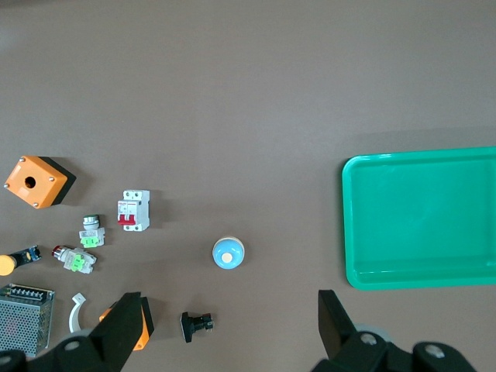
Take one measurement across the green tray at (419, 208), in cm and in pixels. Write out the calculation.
Actual size ≈ 26.3 cm
Edges: (418, 152), (424, 286)
Apparent size = √((424 - 418)² + (286 - 152)²) = 134 px
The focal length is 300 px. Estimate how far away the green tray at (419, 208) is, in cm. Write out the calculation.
Depth = focal length · actual size / apparent size = 300 · 26.3 / 134 = 58.9 cm
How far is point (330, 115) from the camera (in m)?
0.59
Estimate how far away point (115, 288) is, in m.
0.63
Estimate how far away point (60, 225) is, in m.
0.62
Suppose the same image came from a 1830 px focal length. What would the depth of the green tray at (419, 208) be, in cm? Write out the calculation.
Depth = focal length · actual size / apparent size = 1830 · 26.3 / 134 = 359.2 cm
